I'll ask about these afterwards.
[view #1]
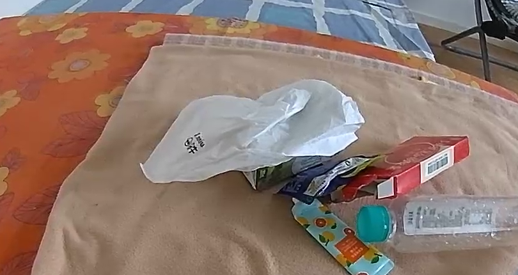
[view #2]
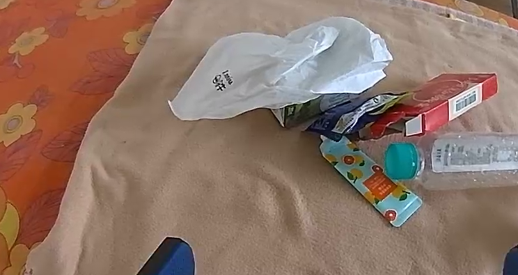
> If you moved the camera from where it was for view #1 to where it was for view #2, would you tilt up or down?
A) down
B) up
A
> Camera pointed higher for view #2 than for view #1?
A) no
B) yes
A
